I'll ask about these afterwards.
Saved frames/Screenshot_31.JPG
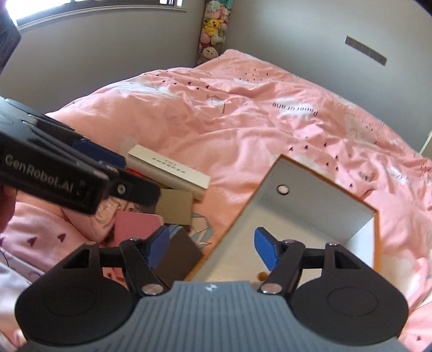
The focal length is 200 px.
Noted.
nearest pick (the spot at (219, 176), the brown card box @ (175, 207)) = the brown card box @ (175, 207)
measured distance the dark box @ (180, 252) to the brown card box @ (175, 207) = 7.7 centimeters
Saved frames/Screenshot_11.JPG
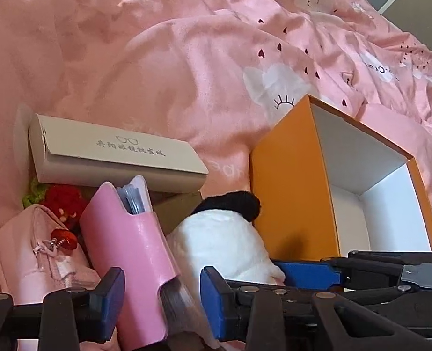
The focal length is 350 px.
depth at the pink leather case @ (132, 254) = 20.4 centimeters
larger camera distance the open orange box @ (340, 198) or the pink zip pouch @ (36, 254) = the open orange box
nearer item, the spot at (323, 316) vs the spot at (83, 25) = the spot at (323, 316)
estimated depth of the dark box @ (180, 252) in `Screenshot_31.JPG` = 26.6 centimeters
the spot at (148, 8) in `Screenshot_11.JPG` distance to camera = 43.7 centimeters
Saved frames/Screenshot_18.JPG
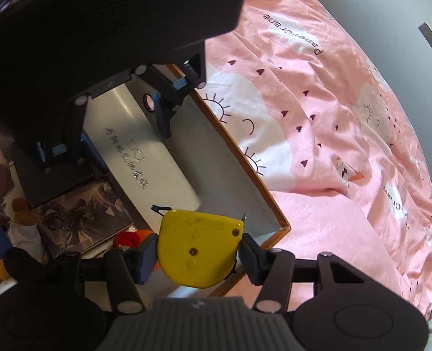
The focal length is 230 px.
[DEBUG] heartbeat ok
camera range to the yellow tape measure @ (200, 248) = 13.3 centimeters
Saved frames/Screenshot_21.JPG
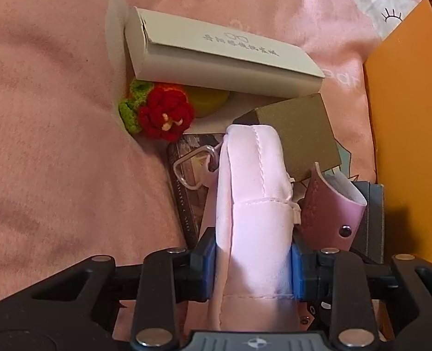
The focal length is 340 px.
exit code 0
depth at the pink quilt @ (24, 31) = 12.9 centimeters
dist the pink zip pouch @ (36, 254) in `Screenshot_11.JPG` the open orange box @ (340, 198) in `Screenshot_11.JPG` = 43.2 centimeters
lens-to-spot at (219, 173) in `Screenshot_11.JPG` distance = 37.9 centimeters
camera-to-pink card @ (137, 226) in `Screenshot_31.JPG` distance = 27.6 centimeters
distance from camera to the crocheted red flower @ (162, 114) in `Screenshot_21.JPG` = 21.0 centimeters
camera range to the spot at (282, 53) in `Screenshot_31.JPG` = 160.4 centimeters
